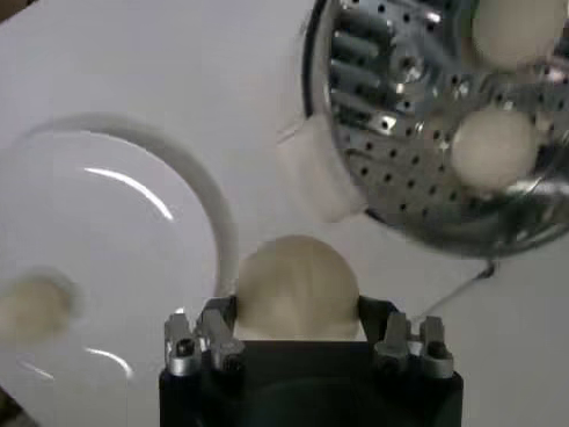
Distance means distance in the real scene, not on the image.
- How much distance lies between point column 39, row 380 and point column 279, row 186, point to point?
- Straight line: 41.1 cm.
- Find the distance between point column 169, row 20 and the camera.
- Close to 43.6 cm.
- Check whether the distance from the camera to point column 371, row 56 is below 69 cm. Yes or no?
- Yes
